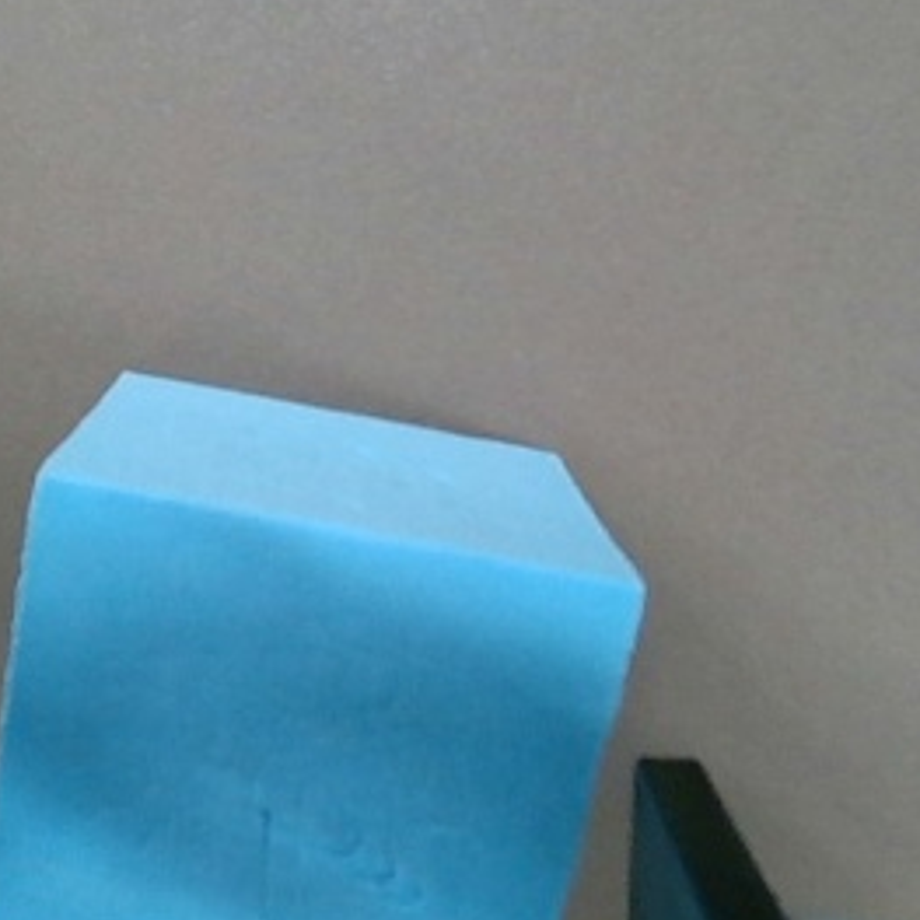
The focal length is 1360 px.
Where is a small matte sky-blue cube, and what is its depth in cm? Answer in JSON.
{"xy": [323, 641], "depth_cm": 13.0}
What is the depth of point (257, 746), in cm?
13.1
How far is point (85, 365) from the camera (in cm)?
19.2
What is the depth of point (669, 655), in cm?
19.8
